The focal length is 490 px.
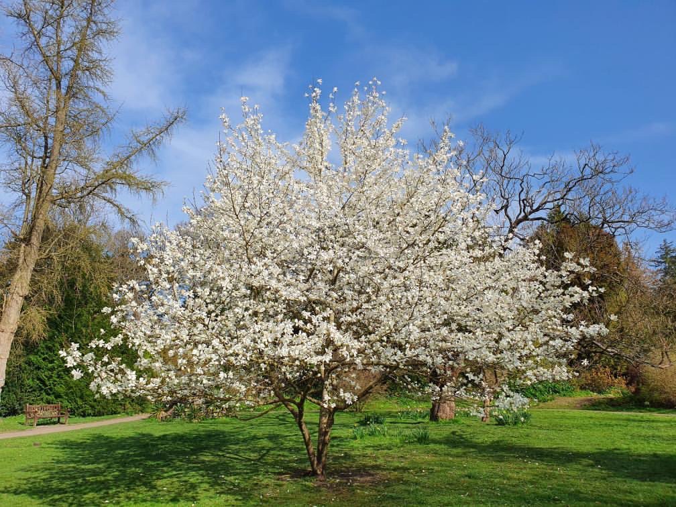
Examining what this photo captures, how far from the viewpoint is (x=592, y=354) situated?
754 inches

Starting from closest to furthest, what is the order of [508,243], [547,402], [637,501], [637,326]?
[637,501] → [508,243] → [637,326] → [547,402]

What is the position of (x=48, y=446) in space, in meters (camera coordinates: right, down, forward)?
(-7.16, 4.77, 12.21)

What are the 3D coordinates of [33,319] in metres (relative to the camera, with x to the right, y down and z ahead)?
(-9.43, 2.04, 15.27)

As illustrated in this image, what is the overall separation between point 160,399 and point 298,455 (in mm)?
4598

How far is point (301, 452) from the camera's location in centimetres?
1099

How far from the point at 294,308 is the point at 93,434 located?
1022 centimetres

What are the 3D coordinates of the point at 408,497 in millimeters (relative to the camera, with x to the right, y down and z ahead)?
(1011, 3484, 7051)

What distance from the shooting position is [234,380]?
6.81m

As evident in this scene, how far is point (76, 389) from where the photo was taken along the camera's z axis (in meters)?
19.1

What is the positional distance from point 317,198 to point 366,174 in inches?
54.9

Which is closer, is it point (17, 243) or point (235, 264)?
point (235, 264)

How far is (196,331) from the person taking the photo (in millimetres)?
6445

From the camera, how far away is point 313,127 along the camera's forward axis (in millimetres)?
9719

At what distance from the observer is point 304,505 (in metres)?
6.76

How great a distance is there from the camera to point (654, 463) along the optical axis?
9.02 meters

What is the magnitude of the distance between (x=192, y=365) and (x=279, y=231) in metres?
2.34

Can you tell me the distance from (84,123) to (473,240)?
12.5 m

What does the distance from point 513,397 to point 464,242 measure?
108 inches

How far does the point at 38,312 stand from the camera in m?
16.1

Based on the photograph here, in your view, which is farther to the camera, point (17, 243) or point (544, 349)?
point (17, 243)

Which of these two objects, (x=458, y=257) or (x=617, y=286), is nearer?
(x=458, y=257)

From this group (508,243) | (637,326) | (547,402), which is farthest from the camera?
(547,402)
